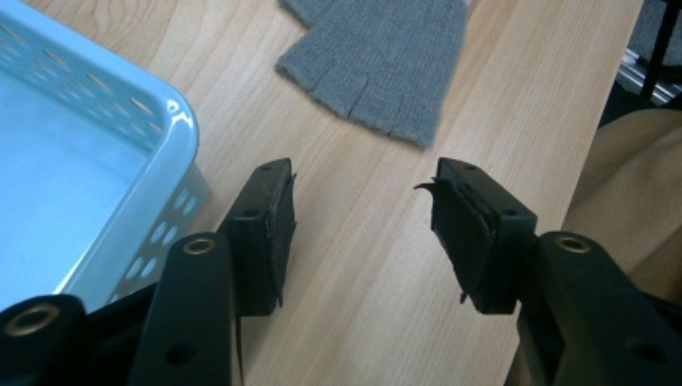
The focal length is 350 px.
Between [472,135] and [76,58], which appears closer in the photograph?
[76,58]

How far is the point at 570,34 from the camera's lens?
234 mm

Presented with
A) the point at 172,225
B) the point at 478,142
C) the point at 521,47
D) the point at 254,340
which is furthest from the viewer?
the point at 521,47

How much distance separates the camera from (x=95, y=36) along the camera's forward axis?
182mm

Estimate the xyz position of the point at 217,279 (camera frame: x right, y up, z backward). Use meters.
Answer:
(-0.023, -0.016, -0.066)

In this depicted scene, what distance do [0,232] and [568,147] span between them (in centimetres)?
30.1

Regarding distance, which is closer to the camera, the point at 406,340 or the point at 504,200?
the point at 504,200

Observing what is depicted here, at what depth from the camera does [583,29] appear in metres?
0.237

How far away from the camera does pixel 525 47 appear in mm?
226

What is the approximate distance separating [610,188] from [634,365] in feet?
0.733

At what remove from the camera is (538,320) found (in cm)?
7.2

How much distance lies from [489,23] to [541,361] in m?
0.223

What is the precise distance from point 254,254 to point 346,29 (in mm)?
166

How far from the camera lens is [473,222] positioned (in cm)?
8.5

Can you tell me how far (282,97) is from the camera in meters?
0.191

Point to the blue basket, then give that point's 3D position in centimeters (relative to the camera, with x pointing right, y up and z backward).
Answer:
(79, 145), at (-12.6, 2.3, -16.7)

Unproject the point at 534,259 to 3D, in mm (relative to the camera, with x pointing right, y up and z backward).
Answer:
(41, -14, -73)

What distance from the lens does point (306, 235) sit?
0.176m
